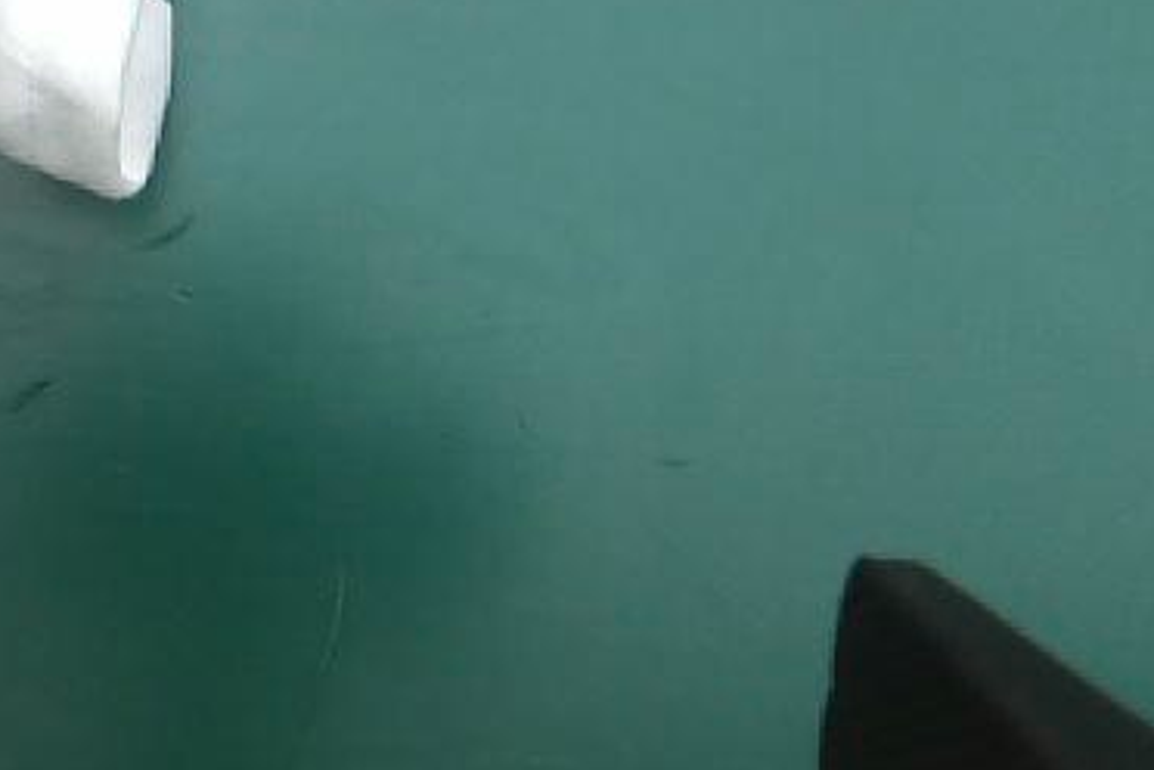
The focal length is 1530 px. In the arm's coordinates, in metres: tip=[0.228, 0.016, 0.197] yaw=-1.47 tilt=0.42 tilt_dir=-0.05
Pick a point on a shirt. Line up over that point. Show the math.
Shirt: at (44, 48)
Where the gripper would land: (317, 499)
Gap right in the picture ≈ -0.043 m
Gap up in the picture ≈ 0.068 m
Picture right, in the arm's axes = (cos(yaw), sin(yaw)) = (cos(-1.47), sin(-1.47)) = (0.101, -0.995)
Picture up, in the arm's axes = (-sin(yaw), cos(yaw)) = (0.995, 0.101)
Move = gap right × picture right + gap up × picture up = -0.043 × (0.101, -0.995) + 0.068 × (0.995, 0.101) = (0.063, 0.050) m
Target = tip + move = (0.228, 0.016) + (0.063, 0.050) = (0.291, 0.066) m
Distance to move = √(0.063² + 0.050²) = 0.080 m
Lined up to begin with (within 0.02 m)? 0.080 ≥ 0.02, so no
